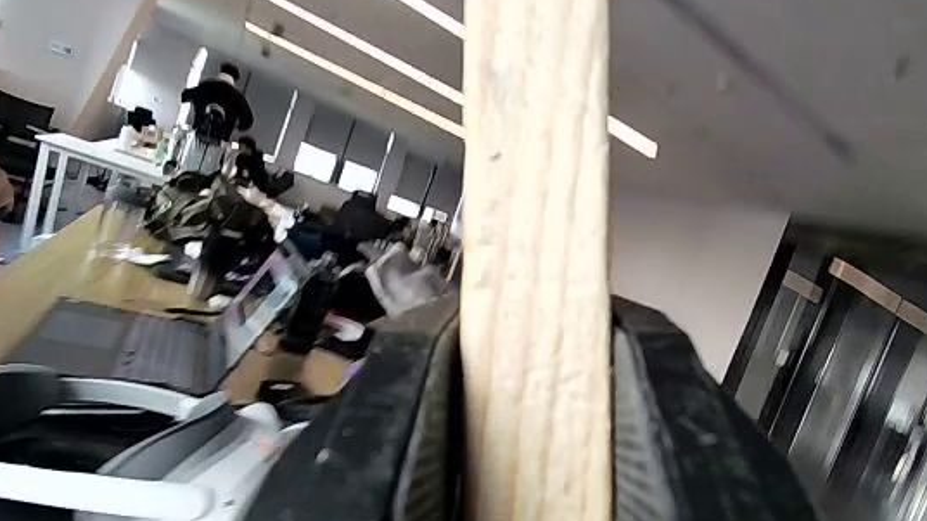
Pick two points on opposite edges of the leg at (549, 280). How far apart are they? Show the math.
True size ≈ 2.2 cm
Opposite edges: (462, 280), (607, 280)
Size in the image = 607 - 462 = 145 px
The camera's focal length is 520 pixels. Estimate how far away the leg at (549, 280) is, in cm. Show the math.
Depth = focal length * true size / size in the image = 520 * 2.2 / 145 = 7.9 cm
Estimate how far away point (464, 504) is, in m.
0.07
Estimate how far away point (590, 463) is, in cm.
7.4
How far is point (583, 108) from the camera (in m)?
0.08
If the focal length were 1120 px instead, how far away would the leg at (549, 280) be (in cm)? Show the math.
Depth = focal length * true size / size in the image = 1120 * 2.2 / 145 = 17.0 cm
